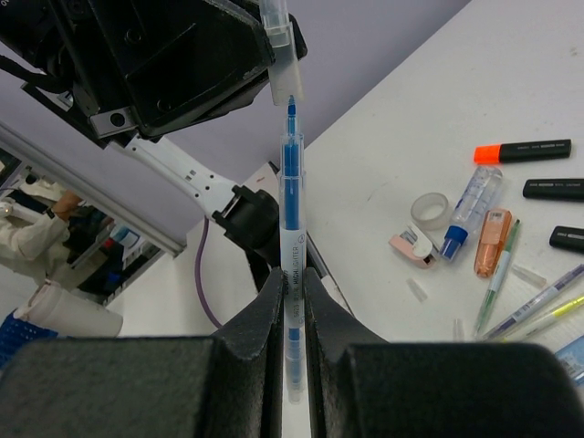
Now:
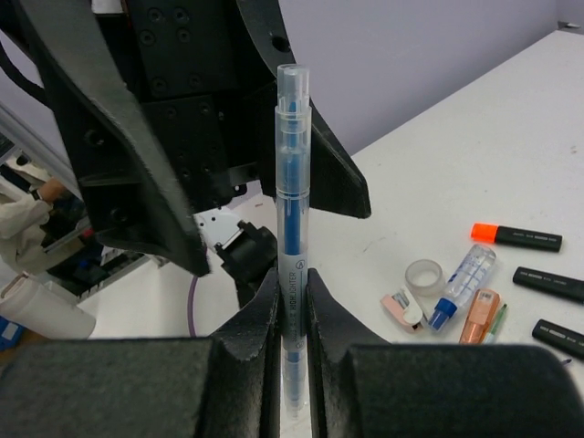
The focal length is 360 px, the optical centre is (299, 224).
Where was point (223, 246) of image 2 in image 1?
[222, 215]
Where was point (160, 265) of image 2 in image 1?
[174, 256]
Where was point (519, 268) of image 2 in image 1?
[528, 181]
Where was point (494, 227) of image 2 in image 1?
[496, 147]
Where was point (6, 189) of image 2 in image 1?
[23, 213]
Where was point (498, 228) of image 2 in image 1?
[501, 146]
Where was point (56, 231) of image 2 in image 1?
[78, 246]
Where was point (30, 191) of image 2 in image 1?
[45, 211]
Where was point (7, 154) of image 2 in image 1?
[14, 174]
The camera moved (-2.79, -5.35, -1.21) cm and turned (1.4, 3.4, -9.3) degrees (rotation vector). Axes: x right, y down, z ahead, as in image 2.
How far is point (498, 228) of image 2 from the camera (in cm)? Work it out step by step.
In image 1: (501, 146)
Lens distortion: small
Corrected for the turn = (501, 146) rotated by (-1.4, -3.4, 9.3) degrees = (482, 188)
Shift in y = 188 - 228 = -40 px
Pixels from centre = 188 - 224 = -36 px
Depth = (focal length * move down - pixels from centre * move ahead) / shift = (360 * (-5.35) - (-36) * (-1.21)) / (-40) = (-1926 - 43.56) / (-40) = -1969.56 / (-40) = 49.2 cm
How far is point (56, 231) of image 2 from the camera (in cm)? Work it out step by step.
In image 1: (78, 246)
Lens distortion: small
Corrected for the turn = (78, 246) rotated by (-1.4, -3.4, 9.3) degrees = (46, 217)
Shift in y = 217 - 231 = -14 px
Pixels from centre = 217 - 224 = -7 px
Depth = (focal length * move down - pixels from centre * move ahead) / shift = (360 * (-5.35) - (-7) * (-1.21)) / (-14) = (-1926 - 8.47) / (-14) = -1934.47 / (-14) = 138.2 cm
